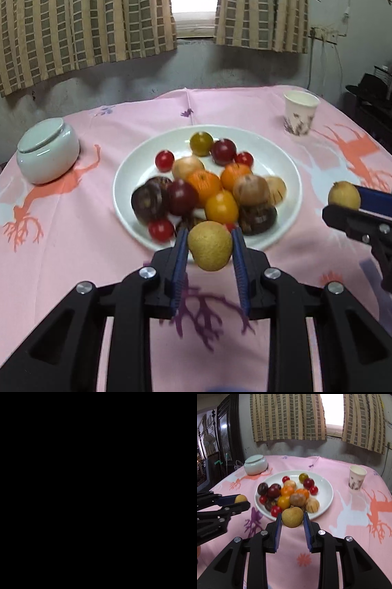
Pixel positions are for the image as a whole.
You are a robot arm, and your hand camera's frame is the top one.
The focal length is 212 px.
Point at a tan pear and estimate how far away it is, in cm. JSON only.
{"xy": [209, 245], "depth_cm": 10.4}
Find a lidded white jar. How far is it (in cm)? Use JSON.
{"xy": [47, 153], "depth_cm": 27.8}
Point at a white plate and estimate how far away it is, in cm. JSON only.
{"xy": [281, 163], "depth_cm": 30.8}
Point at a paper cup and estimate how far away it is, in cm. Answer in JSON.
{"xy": [300, 114], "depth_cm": 35.4}
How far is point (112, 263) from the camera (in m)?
0.210
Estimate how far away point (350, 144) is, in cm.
37.1
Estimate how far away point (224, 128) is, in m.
0.366
